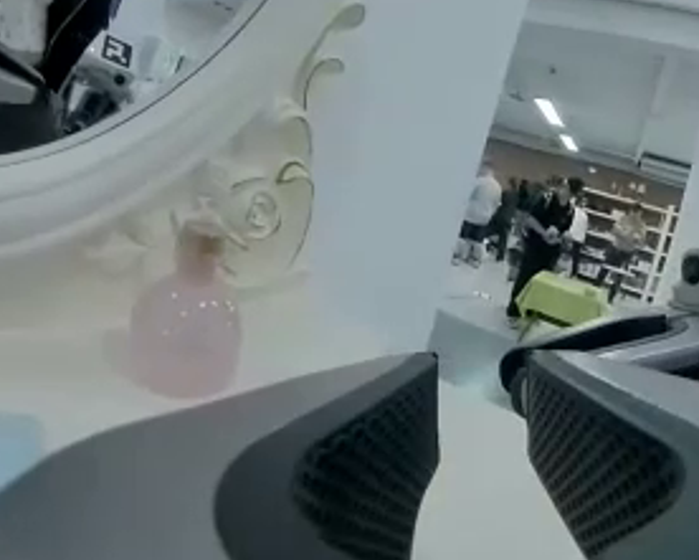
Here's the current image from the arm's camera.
Compared with the surface at (214, 409), is the surface at (393, 44) farther from the camera? Return a boolean.
Answer: True
Find which of the surface at (295, 368) and the surface at (201, 153) lies farther from the camera.
Answer: For the surface at (295, 368) versus the surface at (201, 153), the deeper object is the surface at (295, 368).
Give me the range from the camera to the surface at (631, 29). I need it in meters.
Answer: The picture puts the surface at (631, 29) at a depth of 1.65 m.
what is distance between the surface at (214, 409) and the surface at (401, 82)
I need it in meters.
Answer: The vector from the surface at (214, 409) to the surface at (401, 82) has a length of 0.48 m.
What distance is there between the surface at (201, 153) and the surface at (393, 44), in meters?
Answer: The segment joining the surface at (201, 153) and the surface at (393, 44) has a length of 0.28 m.
What distance is the surface at (236, 348) from the camera at, in meters?
Answer: The surface at (236, 348) sits 0.30 m from the camera.
I want to know how far the surface at (401, 82) is from the camera. I need it in meters.
Answer: The surface at (401, 82) has a depth from the camera of 0.47 m.
